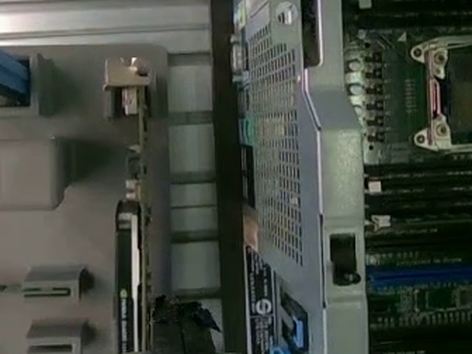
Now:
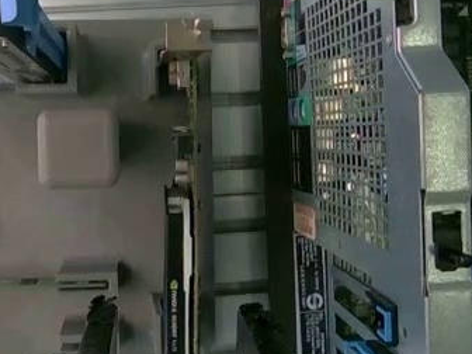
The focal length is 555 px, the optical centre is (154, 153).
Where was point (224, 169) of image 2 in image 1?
[181, 183]
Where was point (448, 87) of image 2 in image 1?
[343, 125]
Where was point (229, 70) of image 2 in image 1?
[186, 91]
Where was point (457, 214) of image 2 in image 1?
[351, 236]
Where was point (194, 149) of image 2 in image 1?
[141, 170]
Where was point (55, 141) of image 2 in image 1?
[2, 169]
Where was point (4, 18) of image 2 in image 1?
out of view
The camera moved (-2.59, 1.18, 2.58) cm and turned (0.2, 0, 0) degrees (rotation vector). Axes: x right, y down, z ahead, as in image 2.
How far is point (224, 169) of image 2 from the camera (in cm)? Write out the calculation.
In image 1: (181, 183)
Lens distortion: small
Without the rotation = (181, 183) rotated by (-0.2, 0, 0) degrees = (181, 185)
Shift in x = 181 - 224 = -43 px
Pixels from centre = 181 - 154 = 27 px
Depth = (focal length · move right - pixels from centre · move ahead) / shift = (555 · (-2.59) - 27 · 2.58) / (-43) = (-1437.45 - 69.66) / (-43) = -1507.11 / (-43) = 35.0 cm
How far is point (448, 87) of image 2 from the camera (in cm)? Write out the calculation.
In image 1: (343, 125)
Lens distortion: small
Without the rotation = (343, 125) rotated by (-0.2, 0, 0) degrees = (343, 127)
Shift in x = 343 - 448 = -105 px
Pixels from centre = 343 - 154 = 189 px
Depth = (focal length · move right - pixels from centre · move ahead) / shift = (555 · (-2.59) - 189 · 2.58) / (-105) = (-1437.45 - 487.62) / (-105) = -1925.07 / (-105) = 18.3 cm
